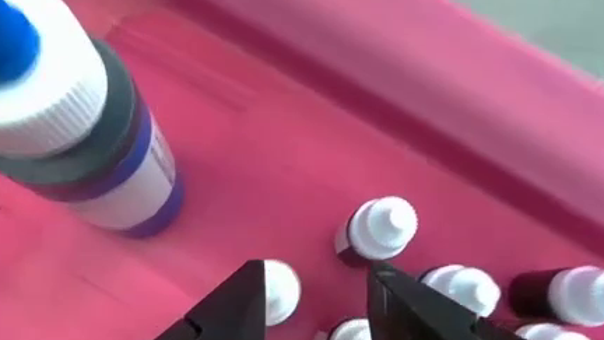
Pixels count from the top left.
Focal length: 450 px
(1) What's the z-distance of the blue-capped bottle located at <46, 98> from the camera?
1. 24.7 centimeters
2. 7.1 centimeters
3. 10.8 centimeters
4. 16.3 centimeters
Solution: 2
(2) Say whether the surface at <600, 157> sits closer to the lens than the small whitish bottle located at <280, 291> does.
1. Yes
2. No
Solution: 2
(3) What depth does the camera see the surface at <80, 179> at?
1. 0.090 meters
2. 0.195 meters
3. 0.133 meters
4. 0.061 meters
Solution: 1
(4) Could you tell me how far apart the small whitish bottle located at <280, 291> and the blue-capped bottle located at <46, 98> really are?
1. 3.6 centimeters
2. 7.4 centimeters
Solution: 2
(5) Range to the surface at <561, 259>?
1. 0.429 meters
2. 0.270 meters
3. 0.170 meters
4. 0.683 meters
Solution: 3
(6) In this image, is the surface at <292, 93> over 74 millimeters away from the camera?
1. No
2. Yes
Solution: 2
